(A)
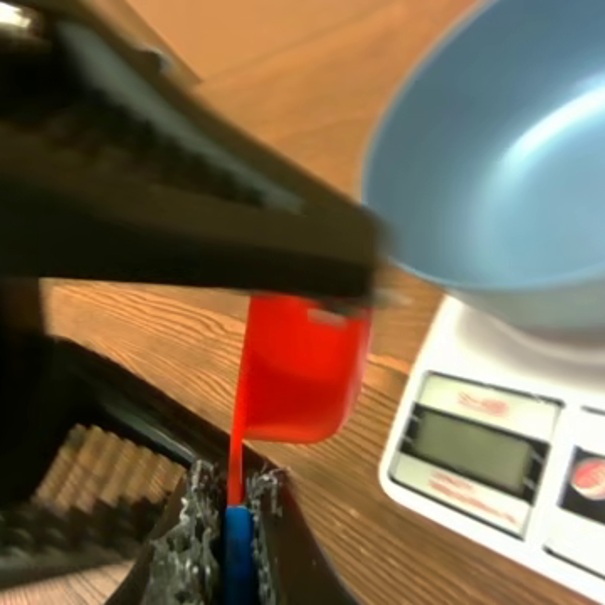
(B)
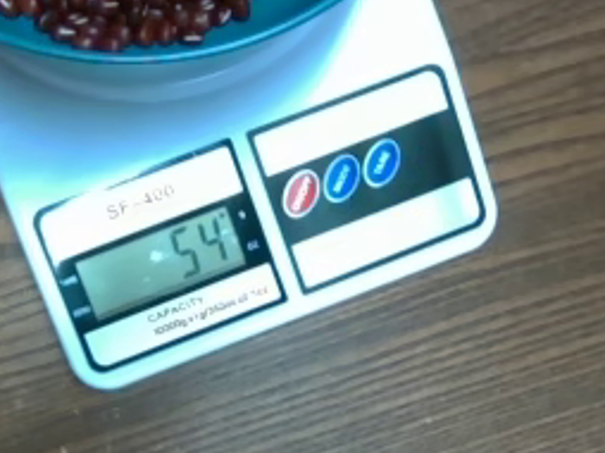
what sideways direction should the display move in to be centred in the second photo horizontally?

right

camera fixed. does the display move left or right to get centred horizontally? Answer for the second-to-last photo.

left

